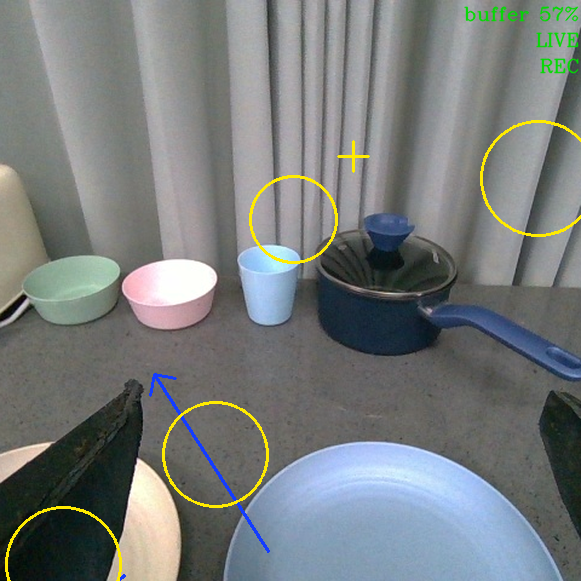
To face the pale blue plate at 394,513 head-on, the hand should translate 66 millimetres right and 264 millimetres down.
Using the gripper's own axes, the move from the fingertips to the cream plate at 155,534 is 108 millimetres left, 243 millimetres down and 131 millimetres forward.
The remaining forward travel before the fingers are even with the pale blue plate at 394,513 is 163 millimetres.
